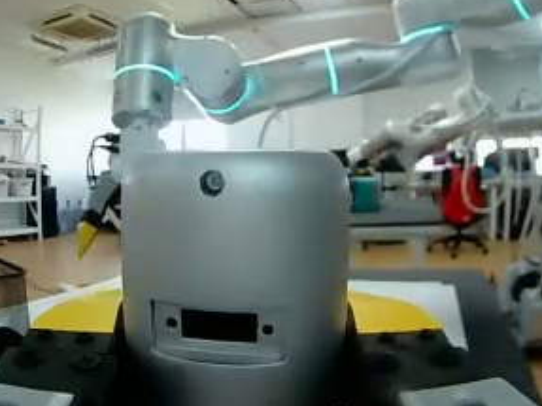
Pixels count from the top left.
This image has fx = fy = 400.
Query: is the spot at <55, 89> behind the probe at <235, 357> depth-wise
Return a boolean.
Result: true
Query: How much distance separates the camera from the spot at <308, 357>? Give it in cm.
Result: Depth: 8.4 cm.
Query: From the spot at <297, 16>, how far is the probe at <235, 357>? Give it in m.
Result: About 4.235 m, straight-line.
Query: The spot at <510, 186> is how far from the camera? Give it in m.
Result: Estimated at 4.233 m.
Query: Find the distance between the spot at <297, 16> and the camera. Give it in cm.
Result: Looks like 382.4 cm.
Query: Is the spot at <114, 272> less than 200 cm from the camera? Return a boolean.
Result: false
